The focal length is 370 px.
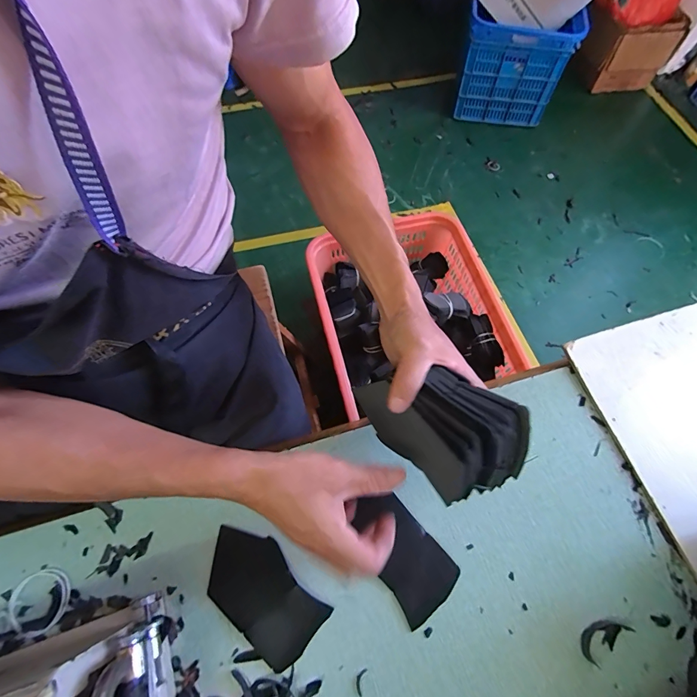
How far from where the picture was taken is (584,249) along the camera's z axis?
153.1 centimetres

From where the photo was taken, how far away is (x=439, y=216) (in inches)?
46.43

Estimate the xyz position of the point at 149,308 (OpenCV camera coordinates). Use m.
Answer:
(-0.155, -0.031, 0.287)

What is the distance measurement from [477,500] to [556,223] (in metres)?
1.576

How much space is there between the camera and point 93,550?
39.6 cm

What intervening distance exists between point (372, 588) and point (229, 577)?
0.148m

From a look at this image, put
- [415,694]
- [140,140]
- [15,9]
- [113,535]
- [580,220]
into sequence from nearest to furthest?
[15,9] < [140,140] < [415,694] < [113,535] < [580,220]

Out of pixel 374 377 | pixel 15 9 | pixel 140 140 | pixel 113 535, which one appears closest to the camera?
pixel 15 9

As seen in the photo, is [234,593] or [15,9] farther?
[234,593]

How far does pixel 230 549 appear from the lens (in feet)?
1.285

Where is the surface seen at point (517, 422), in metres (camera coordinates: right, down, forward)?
(0.131, 0.057, 0.287)

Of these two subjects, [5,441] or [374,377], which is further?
[374,377]

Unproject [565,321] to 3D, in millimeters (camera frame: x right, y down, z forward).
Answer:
(823, -103, 1400)

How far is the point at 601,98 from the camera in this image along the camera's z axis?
196.8 centimetres

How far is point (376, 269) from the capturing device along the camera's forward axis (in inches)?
14.85

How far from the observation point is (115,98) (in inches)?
6.89

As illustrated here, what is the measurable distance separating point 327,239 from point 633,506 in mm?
947

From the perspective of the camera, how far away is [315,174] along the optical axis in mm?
375

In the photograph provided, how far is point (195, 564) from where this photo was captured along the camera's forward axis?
0.389 meters

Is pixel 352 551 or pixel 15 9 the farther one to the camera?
pixel 352 551

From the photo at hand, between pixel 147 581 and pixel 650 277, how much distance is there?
185.7 centimetres

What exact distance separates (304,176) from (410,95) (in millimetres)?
2136

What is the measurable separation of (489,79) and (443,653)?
2154mm
